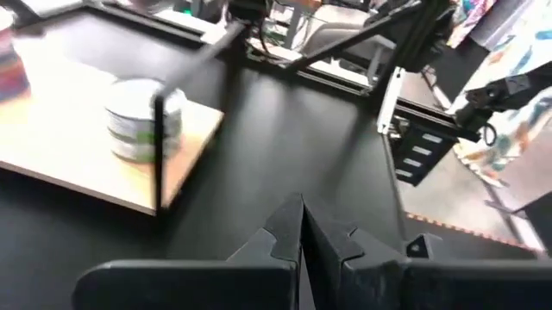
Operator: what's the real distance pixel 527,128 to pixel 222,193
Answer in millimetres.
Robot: 2606 millimetres
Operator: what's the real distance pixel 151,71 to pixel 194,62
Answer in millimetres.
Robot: 356 millimetres
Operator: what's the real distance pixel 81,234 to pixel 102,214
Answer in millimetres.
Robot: 28 millimetres
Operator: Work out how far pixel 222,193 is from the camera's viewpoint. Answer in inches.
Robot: 14.8 inches
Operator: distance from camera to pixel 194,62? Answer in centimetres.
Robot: 24.0 centimetres
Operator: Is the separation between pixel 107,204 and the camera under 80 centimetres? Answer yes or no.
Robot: Yes
